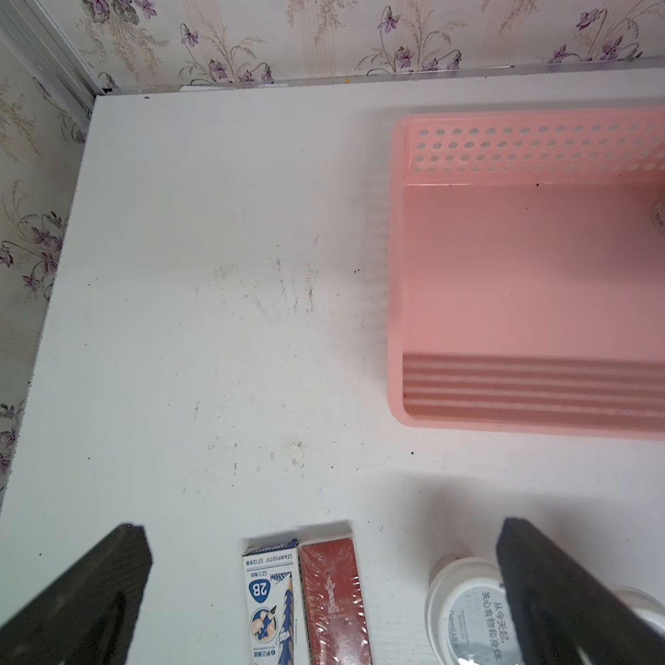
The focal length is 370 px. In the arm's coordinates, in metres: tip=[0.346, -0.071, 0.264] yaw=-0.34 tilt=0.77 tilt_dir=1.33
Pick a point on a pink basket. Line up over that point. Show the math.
Pink basket: at (561, 320)
Spot straight below the gripper: (351, 474)
Error right in the picture ≈ 0.200 m
Error up in the picture ≈ 0.129 m
Picture right, in the arm's axes = (cos(yaw), sin(yaw)) = (cos(-0.34), sin(-0.34)) = (0.943, -0.333)
Picture up, in the arm's axes = (-sin(yaw), cos(yaw)) = (0.333, 0.943)
Move = error right × picture right + error up × picture up = 0.200 × (0.943, -0.333) + 0.129 × (0.333, 0.943) = (0.232, 0.055) m
Goal = tip + move = (0.346, -0.071) + (0.232, 0.055) = (0.578, -0.016) m
Distance to move = √(0.232² + 0.055²) = 0.238 m
Lined up before moving (within 0.02 m)? 0.238 ≥ 0.02, so no
